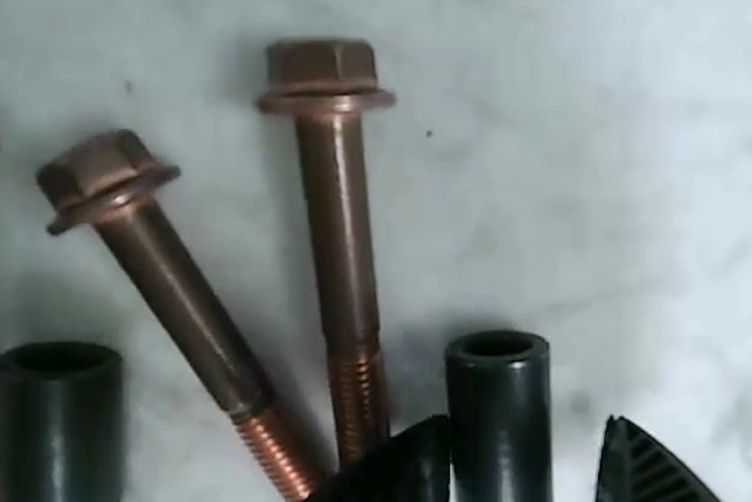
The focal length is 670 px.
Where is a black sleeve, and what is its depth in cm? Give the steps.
Location: (502, 416)
Endpoints: (452, 439), (551, 437)
Size in the image = √((551 − 452)² + (439 − 437)²) = 99 px
Real size ≈ 1.7 cm
Depth = focal length × real size / size in the image = 670 × 1.7 / 99 = 11.5 cm
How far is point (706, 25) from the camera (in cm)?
10.5
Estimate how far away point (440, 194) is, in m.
0.11
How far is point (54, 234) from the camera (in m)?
0.10
